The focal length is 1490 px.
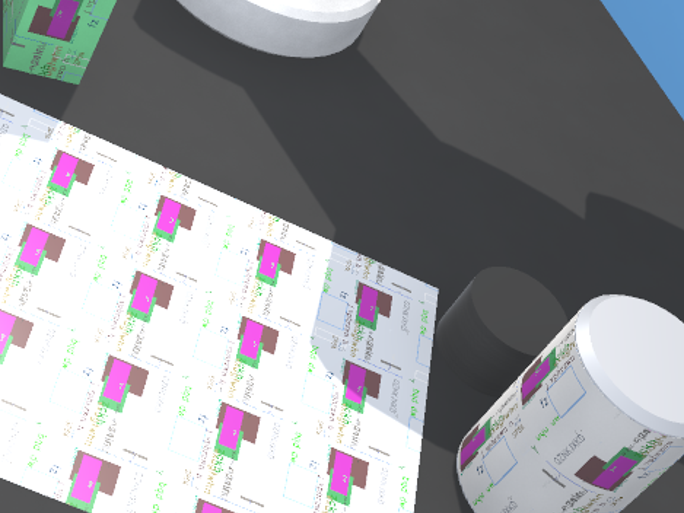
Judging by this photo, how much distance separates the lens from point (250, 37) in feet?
2.704

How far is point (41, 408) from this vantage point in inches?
24.09

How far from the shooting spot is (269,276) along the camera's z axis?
2.373ft

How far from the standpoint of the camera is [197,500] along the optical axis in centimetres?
61.8

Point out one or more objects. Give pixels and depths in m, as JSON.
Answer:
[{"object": "can", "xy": [589, 426], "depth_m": 0.622}, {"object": "cylinder", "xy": [498, 328], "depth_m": 0.718}]

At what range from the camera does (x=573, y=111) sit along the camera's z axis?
3.087 ft

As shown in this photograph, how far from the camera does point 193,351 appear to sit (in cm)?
67.0

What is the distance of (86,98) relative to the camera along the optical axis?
74.7 centimetres

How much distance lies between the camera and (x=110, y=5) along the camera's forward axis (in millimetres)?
713
